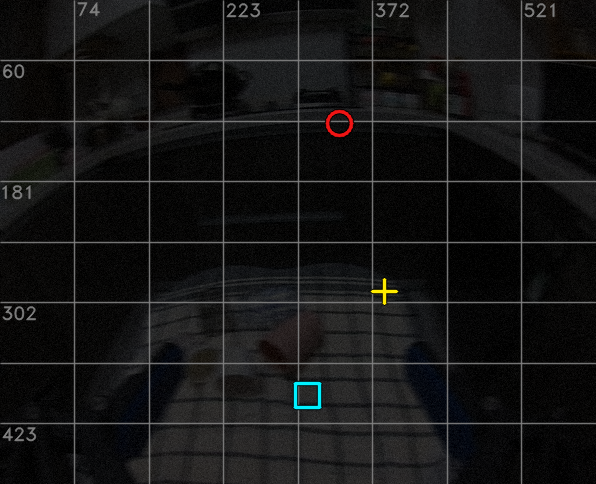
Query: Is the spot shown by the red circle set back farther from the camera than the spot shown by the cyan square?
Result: yes
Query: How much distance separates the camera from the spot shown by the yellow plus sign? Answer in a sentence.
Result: The spot shown by the yellow plus sign is at a depth of 593 millimetres.
